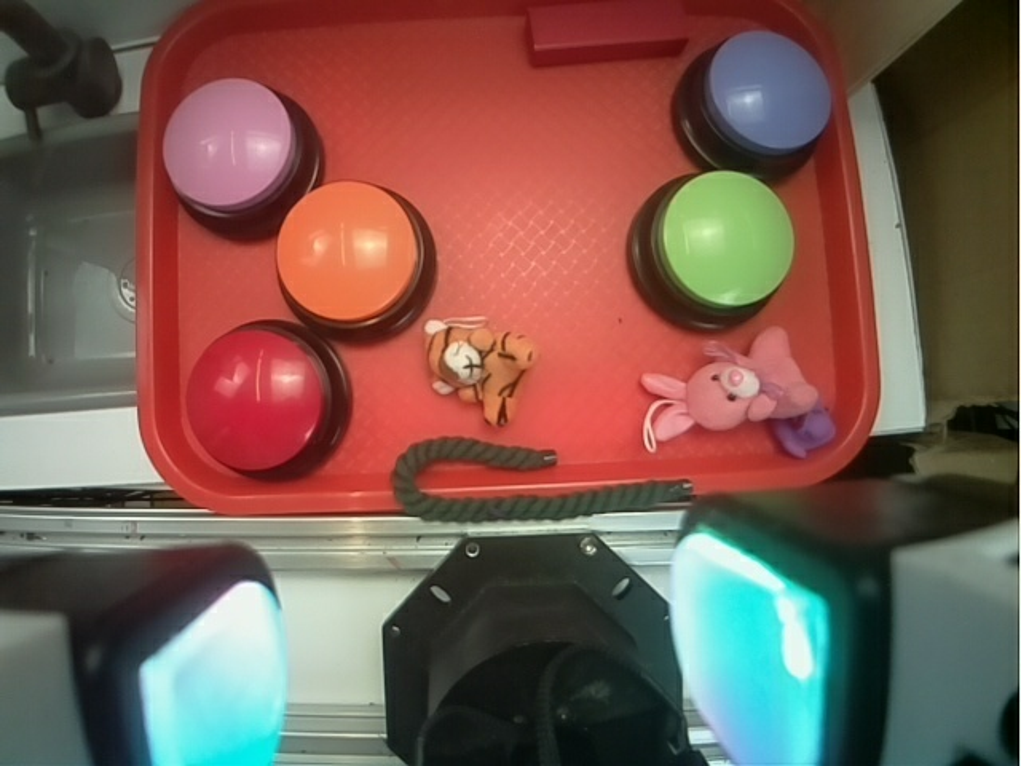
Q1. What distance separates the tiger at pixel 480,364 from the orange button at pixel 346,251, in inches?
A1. Approximately 3.4 in

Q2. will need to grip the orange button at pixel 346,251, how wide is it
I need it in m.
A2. Approximately 0.079 m

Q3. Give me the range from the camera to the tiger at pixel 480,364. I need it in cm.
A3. Approximately 26.5 cm

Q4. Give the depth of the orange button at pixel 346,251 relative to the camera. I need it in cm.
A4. Approximately 25.9 cm

